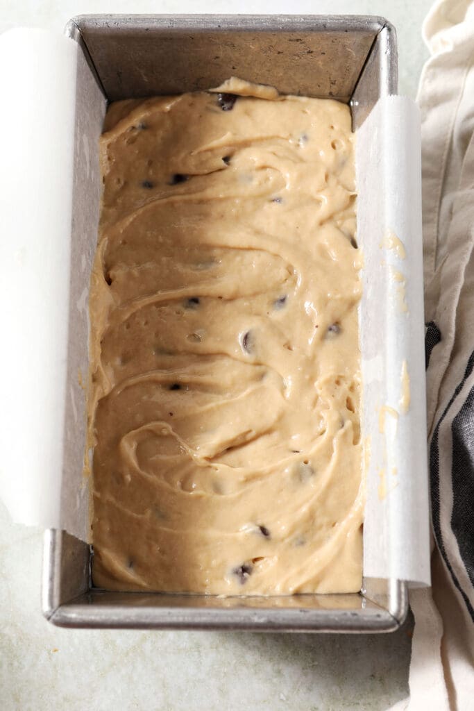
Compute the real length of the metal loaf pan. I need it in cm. around 22.8 centimeters
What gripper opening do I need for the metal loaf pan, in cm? Around 11.9 centimeters across.
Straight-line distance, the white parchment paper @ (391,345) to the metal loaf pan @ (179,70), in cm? 14.0 centimeters or so.
